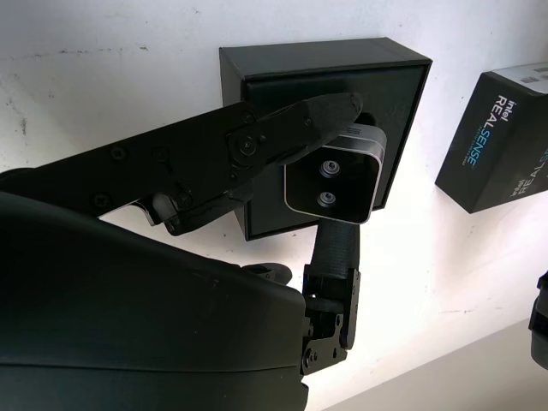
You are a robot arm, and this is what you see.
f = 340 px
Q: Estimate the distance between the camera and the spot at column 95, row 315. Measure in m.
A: 0.053
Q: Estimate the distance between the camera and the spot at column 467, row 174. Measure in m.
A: 0.240
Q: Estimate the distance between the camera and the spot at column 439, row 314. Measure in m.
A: 0.453
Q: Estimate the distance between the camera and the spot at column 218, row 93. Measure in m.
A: 0.160
